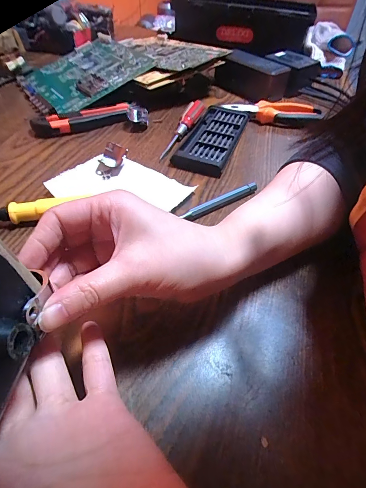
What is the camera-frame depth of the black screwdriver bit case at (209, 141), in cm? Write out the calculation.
Opposite edges: (225, 109), (193, 172)
True size across the view ≈ 9.8 cm
Apparent size = √((225 − 193)² + (172 − 109)²) = 71 px
Focal length ≈ 290 px
Depth = focal length × true size / apparent size = 290 × 9.8 / 71 = 40.0 cm
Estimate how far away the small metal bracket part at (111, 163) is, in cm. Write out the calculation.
Opposite edges: (123, 146), (103, 179)
True size across the view ≈ 4.5 cm
Apparent size = √((123 − 103)² + (179 − 146)²) = 39 px
Depth = focal length × true size / apparent size = 290 × 4.5 / 39 = 33.5 cm
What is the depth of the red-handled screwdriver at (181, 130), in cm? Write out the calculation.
Opposite edges: (203, 102), (159, 160)
True size across the view ≈ 10.2 cm
Apparent size = √((203 − 159)² + (160 − 102)²) = 73 px
Depth = focal length × true size / apparent size = 290 × 10.2 / 73 = 40.5 cm
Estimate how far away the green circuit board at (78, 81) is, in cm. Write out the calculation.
Opposite edges: (31, 103), (138, 52)
True size across the view ≈ 21.1 cm
Apparent size = √((138 − 31)² + (103 − 52)²) = 119 px
Depth = focal length × true size / apparent size = 290 × 21.1 / 119 = 51.4 cm
